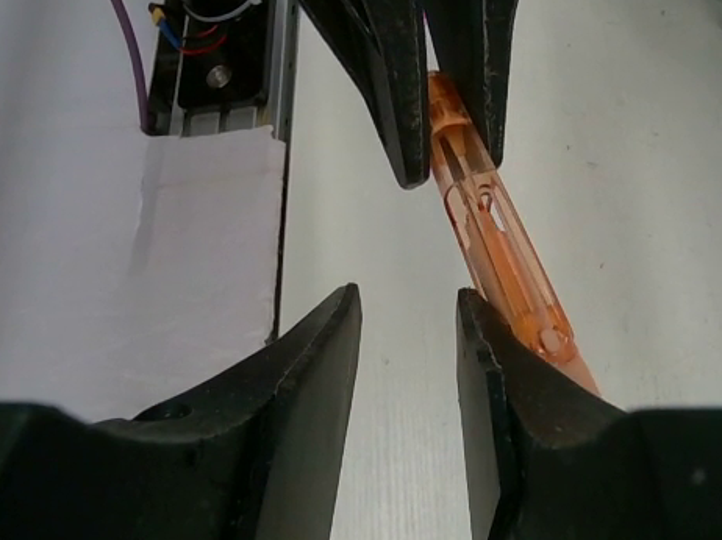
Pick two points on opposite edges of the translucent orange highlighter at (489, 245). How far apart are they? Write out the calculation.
True size ≈ 1.5 cm
Edge pixels: (465, 257), (524, 229)
Size in pixels = √((524 − 465)² + (257 − 229)²) = 65 px
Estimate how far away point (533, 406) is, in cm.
7.9
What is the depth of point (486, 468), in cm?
8.5
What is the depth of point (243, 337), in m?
0.388
